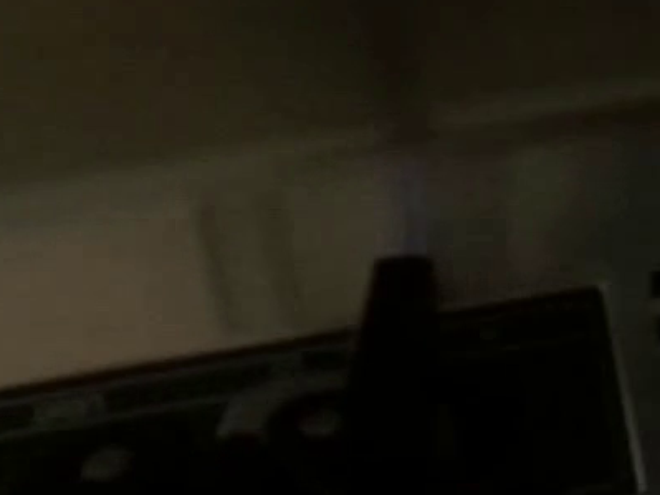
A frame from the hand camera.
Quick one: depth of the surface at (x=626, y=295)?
I'd say 17.0 centimetres.
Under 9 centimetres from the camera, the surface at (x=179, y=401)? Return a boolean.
false
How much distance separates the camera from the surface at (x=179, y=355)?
That's 18.1 centimetres.
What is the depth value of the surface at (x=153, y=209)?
Estimated at 18.3 centimetres.
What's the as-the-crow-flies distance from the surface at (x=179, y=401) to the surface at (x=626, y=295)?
The distance is about 6.6 centimetres.
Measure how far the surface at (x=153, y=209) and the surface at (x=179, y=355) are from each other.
The distance is about 2.1 centimetres.
